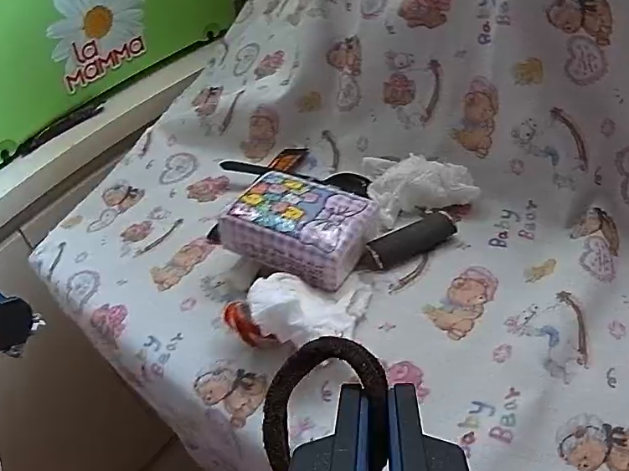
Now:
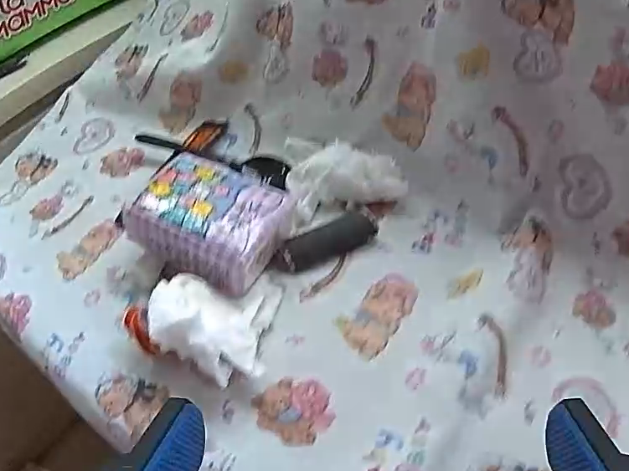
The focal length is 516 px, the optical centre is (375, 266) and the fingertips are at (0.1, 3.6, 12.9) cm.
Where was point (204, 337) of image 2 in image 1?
[303, 320]
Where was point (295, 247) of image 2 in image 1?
[381, 246]
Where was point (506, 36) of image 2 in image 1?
[554, 44]
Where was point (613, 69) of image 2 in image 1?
out of view
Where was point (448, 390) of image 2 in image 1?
[533, 360]
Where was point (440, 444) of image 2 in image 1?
[530, 408]
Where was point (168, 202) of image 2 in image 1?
[261, 209]
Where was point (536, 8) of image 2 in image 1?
[577, 16]
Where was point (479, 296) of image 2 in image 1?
[555, 279]
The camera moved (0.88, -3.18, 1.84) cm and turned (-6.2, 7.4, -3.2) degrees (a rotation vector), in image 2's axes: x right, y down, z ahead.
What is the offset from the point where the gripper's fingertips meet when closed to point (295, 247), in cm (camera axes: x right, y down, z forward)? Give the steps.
In image 1: (381, 246)
Lens distortion: small
With the camera's turn undone = (381, 246) rotated by (6.2, -7.4, 3.2) degrees = (316, 188)
Shift in y = 188 − 247 = -59 px
Pixels from centre = 188 − 266 = -78 px
Depth = (focal length × move down − pixels from centre × move ahead) / shift = (516 × (-3.18) − (-78) × 1.84) / (-59) = (-1640.88 − (-143.52)) / (-59) = -1497.36 / (-59) = 25.4 cm
Right of the camera = (x − centre x) × depth / focal length = (295 − 375) × 25.4 / 516 = -3.9 cm
Down from the camera = (y − centre y) × depth / focal length = (247 − 266) × 25.4 / 516 = -0.9 cm
From the fingertips = (right, down, depth) − fingertips = (-3.9, -0.9, 25.4) − (0.1, 3.6, 12.9) = (-4.0, -4.5, 12.5) cm
Would closing now pinch that exact spot? no
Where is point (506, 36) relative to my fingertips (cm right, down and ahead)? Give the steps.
In image 1: (554, 44)
Lens distortion: too large to triangulate
Estimated depth ≈ 23.8 cm
Right of the camera ≈ 6.6 cm
Down from the camera ≈ -11.7 cm
From the fingertips = (right, down, depth) − fingertips = (6.6, -11.7, 23.8) − (0.1, 3.6, 12.9) = (6.5, -15.3, 10.9) cm
Would closing now pinch that exact spot? no
